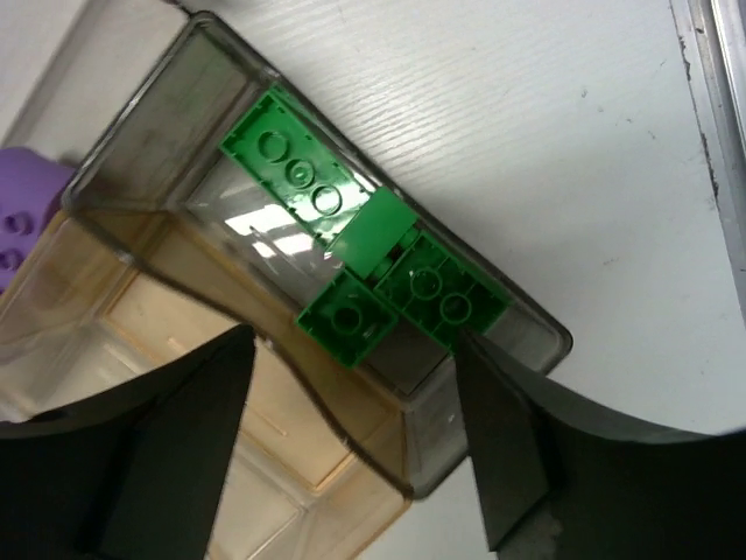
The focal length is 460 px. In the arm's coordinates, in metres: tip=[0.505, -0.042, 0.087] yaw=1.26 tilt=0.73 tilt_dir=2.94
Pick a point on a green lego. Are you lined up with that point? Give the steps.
Green lego: at (347, 320)
Where the gripper would land if lowered straight down: (368, 310)
Offset right in the image ~ -0.009 m
Offset up in the image ~ -0.005 m
Image right, in the arm's axes = (cos(yaw), sin(yaw)) = (cos(1.26), sin(1.26)) = (0.306, 0.952)
Image up, in the arm's axes = (-sin(yaw), cos(yaw)) = (-0.952, 0.306)
Move = offset right * image right + offset up * image up = -0.009 * (0.306, 0.952) + (-0.005) * (-0.952, 0.306) = (0.002, -0.010) m
New position = tip + move = (0.505, -0.042) + (0.002, -0.010) = (0.507, -0.052) m
Distance to move = sqrt(0.002**2 + (-0.010)**2) = 0.010 m
Lined up (within 0.02 m)? 0.010 < 0.02, so yes
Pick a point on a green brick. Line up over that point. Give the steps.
Green brick: at (381, 222)
Where the gripper would land if lowered straight down: (368, 310)
Offset right in the image ~ 0.006 m
Offset up in the image ~ 0.037 m
Image right, in the arm's axes = (cos(yaw), sin(yaw)) = (cos(1.26), sin(1.26)) = (0.306, 0.952)
Image up, in the arm's axes = (-sin(yaw), cos(yaw)) = (-0.952, 0.306)
Move = offset right * image right + offset up * image up = 0.006 * (0.306, 0.952) + 0.037 * (-0.952, 0.306) = (-0.033, 0.017) m
New position = tip + move = (0.505, -0.042) + (-0.033, 0.017) = (0.472, -0.025) m
Distance to move = sqrt((-0.033)**2 + 0.017**2) = 0.037 m
Lined up to begin with (within 0.02 m)? 0.037 >= 0.02, so no
